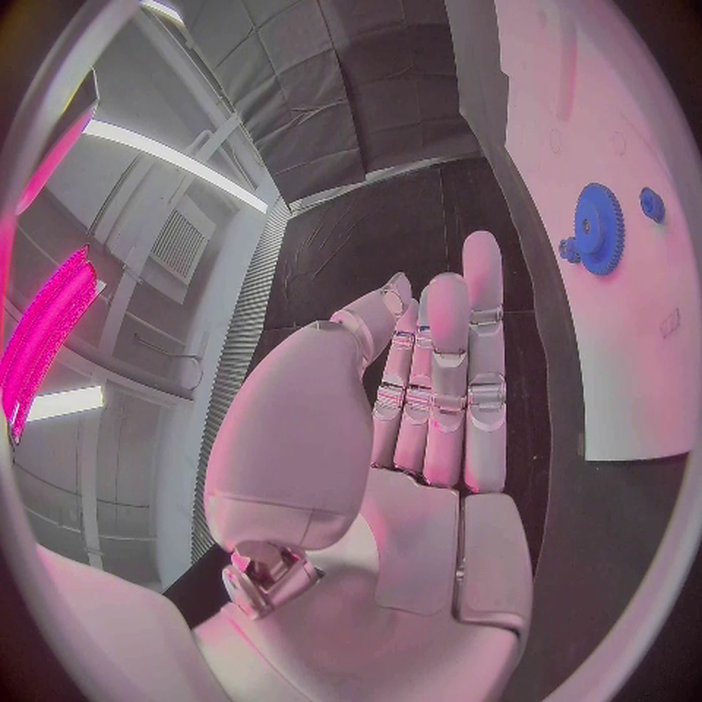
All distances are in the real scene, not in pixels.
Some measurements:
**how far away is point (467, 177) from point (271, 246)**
141.5 cm.

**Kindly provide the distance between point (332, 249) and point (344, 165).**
40.9 cm.

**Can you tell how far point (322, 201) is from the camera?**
128.6 cm.

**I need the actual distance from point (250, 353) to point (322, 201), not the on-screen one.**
99.3 cm.

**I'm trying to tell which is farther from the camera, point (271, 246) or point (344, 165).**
Point (271, 246).

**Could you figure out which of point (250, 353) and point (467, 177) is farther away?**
Point (250, 353).

